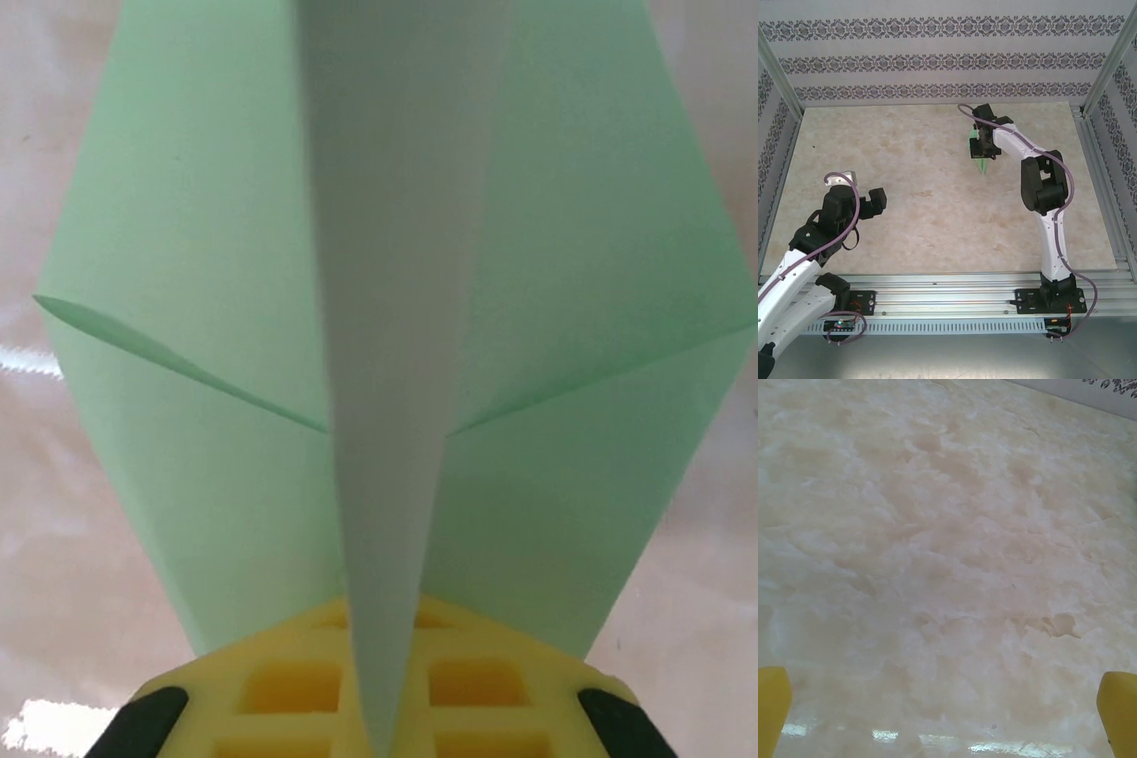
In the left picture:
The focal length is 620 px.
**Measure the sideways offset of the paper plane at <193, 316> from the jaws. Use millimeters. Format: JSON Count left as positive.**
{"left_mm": 29}

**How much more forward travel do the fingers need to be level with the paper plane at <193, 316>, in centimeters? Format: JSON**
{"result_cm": 2.1}

